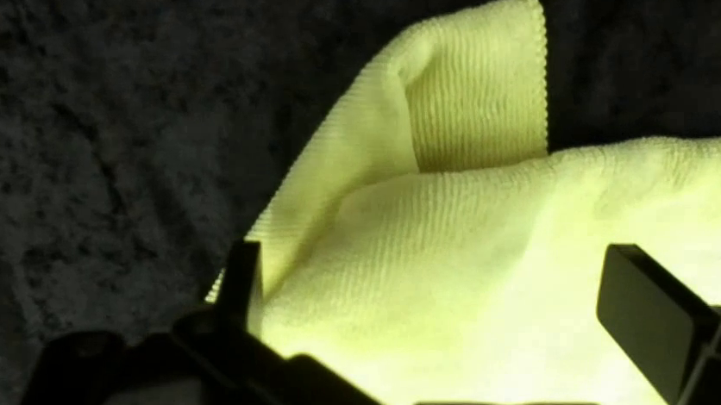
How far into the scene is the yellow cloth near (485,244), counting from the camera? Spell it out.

seven inches

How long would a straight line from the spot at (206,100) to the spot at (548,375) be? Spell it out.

six inches

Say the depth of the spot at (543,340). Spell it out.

eight inches

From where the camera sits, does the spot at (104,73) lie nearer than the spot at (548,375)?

yep

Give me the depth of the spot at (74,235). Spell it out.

eight inches

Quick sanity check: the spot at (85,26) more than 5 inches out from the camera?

yep

